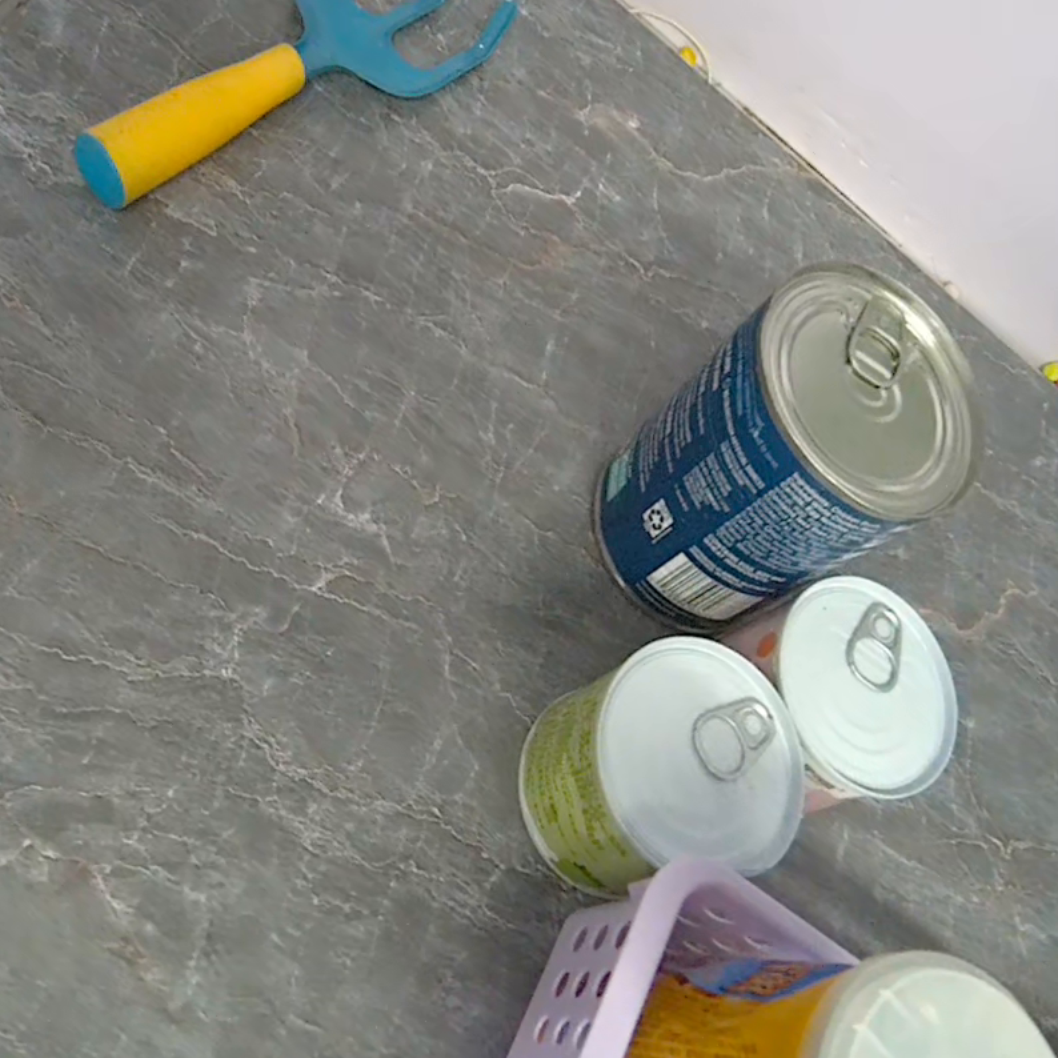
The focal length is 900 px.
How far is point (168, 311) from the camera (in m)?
0.336
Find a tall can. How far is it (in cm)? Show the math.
Pixel: (810, 444)
Edge pixels: (700, 371), (874, 545)
Size in pixels = √((874 - 700)² + (545 - 371)²) = 246 px
Physical size ≈ 7.7 cm
Distance = focal length × physical size / size in pixels = 900 × 7.7 / 246 = 28.2 cm
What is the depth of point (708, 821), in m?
0.281
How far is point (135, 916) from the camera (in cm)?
27.8
